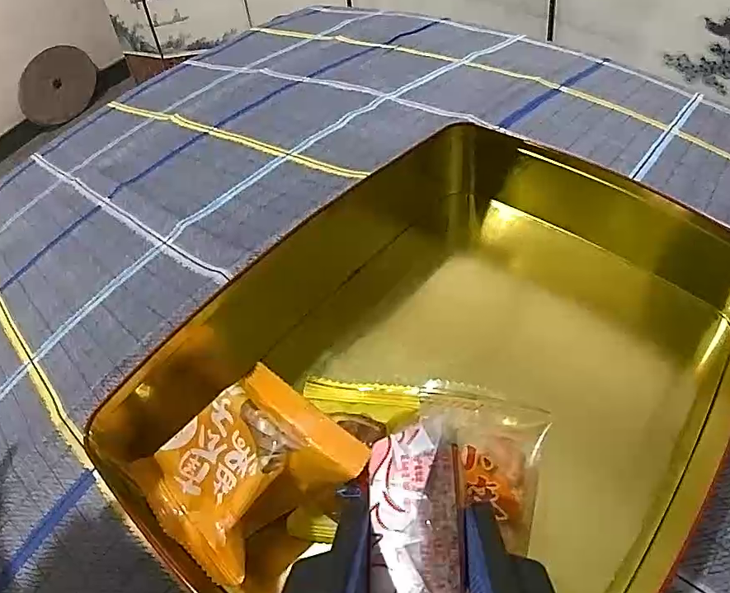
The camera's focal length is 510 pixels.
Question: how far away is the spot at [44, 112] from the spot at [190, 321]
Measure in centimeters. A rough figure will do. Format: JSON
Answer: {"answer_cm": 290}

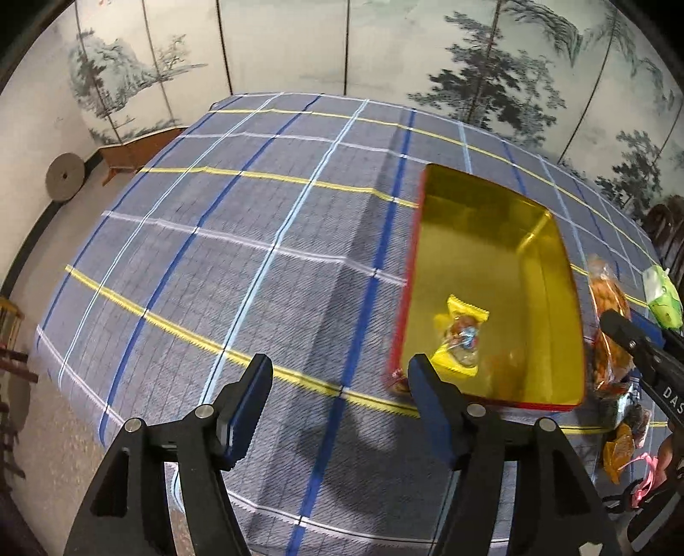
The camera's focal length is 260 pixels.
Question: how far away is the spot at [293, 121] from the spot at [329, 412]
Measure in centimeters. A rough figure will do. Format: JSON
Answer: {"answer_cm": 45}

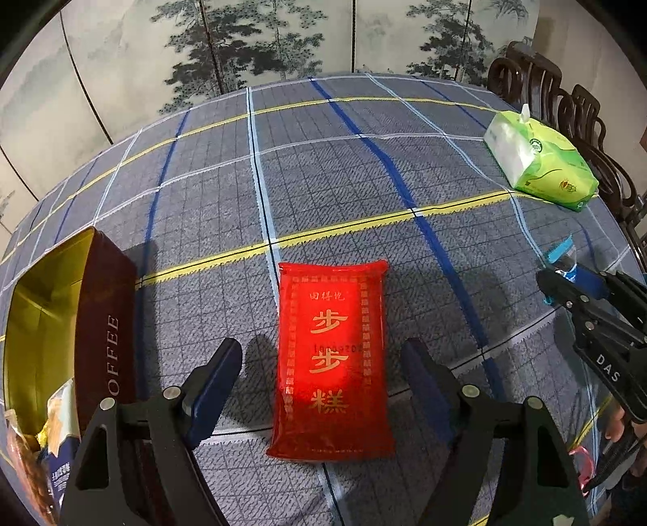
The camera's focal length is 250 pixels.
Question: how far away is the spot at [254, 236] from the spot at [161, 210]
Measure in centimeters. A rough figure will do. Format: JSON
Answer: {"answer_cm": 10}

